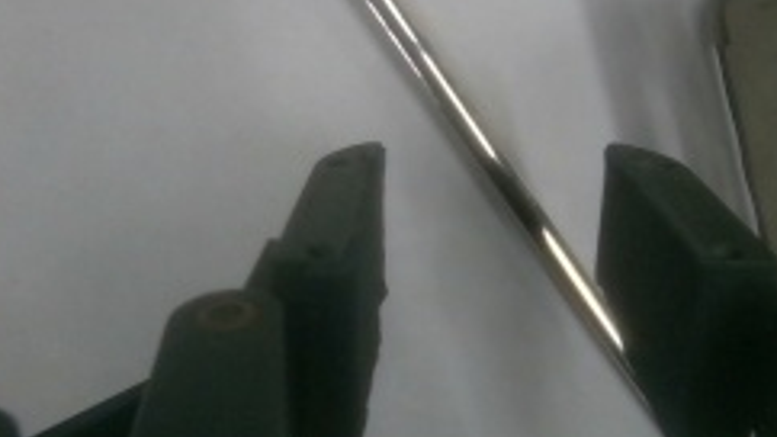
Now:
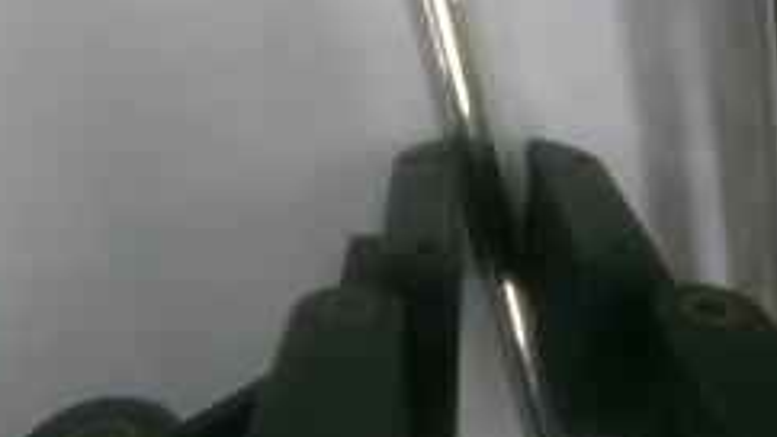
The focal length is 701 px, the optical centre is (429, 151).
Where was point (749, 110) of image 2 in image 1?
[715, 160]
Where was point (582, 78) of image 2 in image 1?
[580, 145]
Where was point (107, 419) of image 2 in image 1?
on the gripper
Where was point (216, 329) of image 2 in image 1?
hidden
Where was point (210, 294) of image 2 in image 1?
hidden
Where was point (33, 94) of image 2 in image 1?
[136, 193]
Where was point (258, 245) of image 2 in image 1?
hidden
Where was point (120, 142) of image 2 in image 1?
[208, 228]
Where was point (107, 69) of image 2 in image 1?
[197, 167]
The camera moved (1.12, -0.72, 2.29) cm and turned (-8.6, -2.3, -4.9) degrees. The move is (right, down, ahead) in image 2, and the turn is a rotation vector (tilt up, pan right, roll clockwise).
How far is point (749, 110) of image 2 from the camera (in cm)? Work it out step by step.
In image 1: (715, 160)
Lens distortion: small
Without the rotation = (715, 160) rotated by (8.6, 2.3, 4.9) degrees = (753, 80)
Disparity in y = 80 - 110 = -30 px
Pixels from centre = 80 - 151 = -71 px
Depth = (focal length · move down - pixels from centre · move ahead) / disparity = (701 · (-0.72) - (-71) · 2.29) / (-30) = (-504.72 - (-162.59)) / (-30) = -342.13 / (-30) = 11.4 cm
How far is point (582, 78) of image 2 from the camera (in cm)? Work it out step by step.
In image 1: (580, 145)
Lens distortion: small
Without the rotation = (580, 145) rotated by (8.6, 2.3, 4.9) degrees = (616, 53)
Disparity in x = 616 - 582 = 34 px
Pixels from centre = 616 - 429 = 187 px
Depth = (focal length · move right - pixels from centre · move ahead) / disparity = (701 · 1.12 - 187 · 2.29) / 34 = (785.12 - 428.23) / 34 = 356.89 / 34 = 10.5 cm
